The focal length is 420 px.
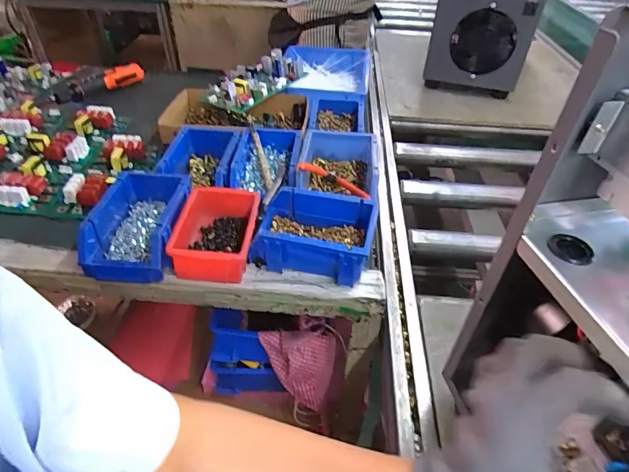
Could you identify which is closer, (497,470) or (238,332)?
(497,470)

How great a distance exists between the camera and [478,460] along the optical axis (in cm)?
24.0

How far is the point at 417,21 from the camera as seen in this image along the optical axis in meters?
1.683

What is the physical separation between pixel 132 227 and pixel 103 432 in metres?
0.357

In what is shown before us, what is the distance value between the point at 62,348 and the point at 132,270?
0.260 m

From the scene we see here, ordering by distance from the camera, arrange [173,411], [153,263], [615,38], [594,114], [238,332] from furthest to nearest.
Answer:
1. [238,332]
2. [153,263]
3. [173,411]
4. [594,114]
5. [615,38]

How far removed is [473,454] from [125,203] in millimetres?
548

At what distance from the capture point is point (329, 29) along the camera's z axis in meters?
1.253

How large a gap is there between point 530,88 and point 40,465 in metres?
1.401

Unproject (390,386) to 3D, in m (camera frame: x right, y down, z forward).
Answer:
(0.087, 0.173, 0.478)

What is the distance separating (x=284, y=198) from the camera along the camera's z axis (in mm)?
589

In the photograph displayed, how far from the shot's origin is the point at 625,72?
9.65 inches

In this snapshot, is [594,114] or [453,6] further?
[453,6]

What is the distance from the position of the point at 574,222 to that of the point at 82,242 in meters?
0.515

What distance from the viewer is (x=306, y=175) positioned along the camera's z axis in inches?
27.67

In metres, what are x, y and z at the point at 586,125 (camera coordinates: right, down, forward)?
(0.171, -0.069, 0.261)

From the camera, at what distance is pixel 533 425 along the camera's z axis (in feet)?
0.756

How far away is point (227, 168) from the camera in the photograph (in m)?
0.629

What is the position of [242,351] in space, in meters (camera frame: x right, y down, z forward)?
(-0.123, 0.197, 0.709)

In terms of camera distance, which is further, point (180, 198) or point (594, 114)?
point (180, 198)

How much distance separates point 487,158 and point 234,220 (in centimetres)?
60.3

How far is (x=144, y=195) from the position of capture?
617mm

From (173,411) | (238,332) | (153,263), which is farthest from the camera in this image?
(238,332)
